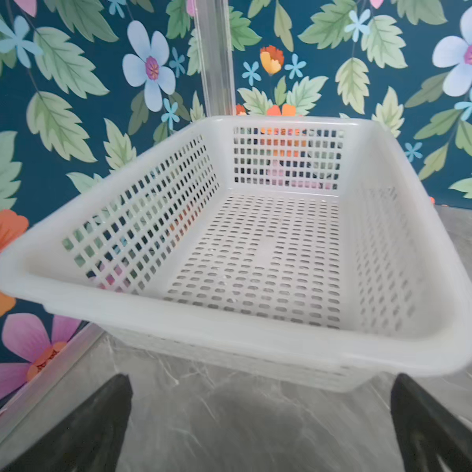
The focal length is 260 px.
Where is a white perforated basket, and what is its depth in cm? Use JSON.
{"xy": [260, 251], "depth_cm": 31.5}
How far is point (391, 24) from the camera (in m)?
0.341
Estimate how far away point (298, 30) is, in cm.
38.2
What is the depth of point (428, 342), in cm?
10.7
